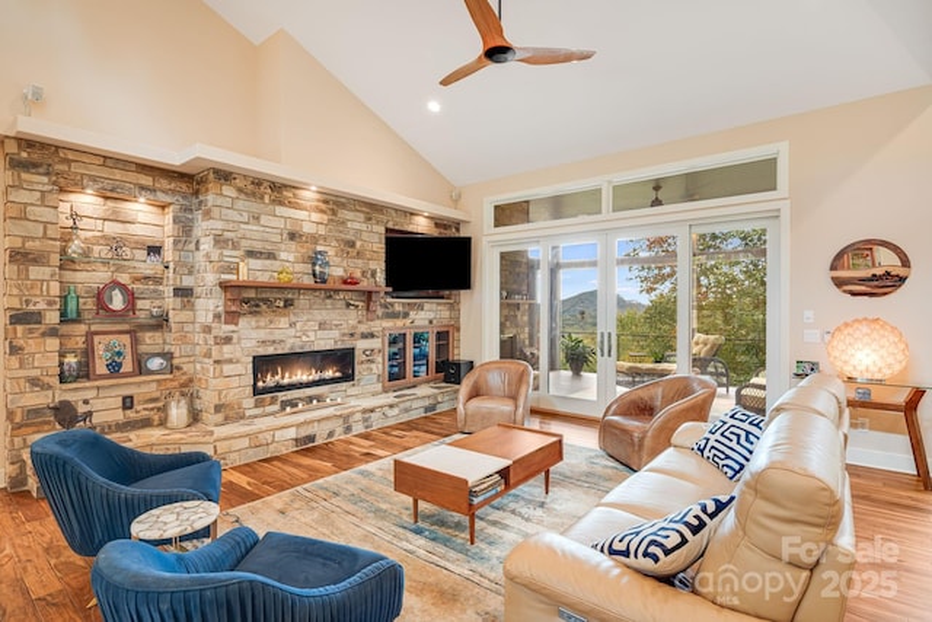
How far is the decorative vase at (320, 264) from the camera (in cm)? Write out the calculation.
Endpoints: (320, 249), (320, 283)
Actual span ≈ 37.2 cm
Span in the image = 283 − 249 = 34 px
Focal length ≈ 460 px
Distance from the camera = focal length × actual span / span in the image = 460 × 37.2 / 34 = 503.3 cm
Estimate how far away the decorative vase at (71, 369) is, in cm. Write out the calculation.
Endpoints: (70, 352), (70, 383)
Actual span ≈ 25.5 cm
Span in the image = 383 − 352 = 31 px
Distance from the camera = focal length × actual span / span in the image = 460 × 25.5 / 31 = 378.4 cm
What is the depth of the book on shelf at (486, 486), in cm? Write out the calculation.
Endpoints: (469, 497), (503, 479)
Actual span ≈ 23.3 cm
Span in the image = √((503 − 469)² + (497 − 479)²) = 38 px
Distance from the camera = focal length × actual span / span in the image = 460 × 23.3 / 38 = 282.1 cm
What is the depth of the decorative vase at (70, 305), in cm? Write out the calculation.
Endpoints: (70, 285), (70, 320)
Actual span ≈ 29.0 cm
Span in the image = 320 − 285 = 35 px
Distance from the camera = focal length × actual span / span in the image = 460 × 29.0 / 35 = 381.1 cm
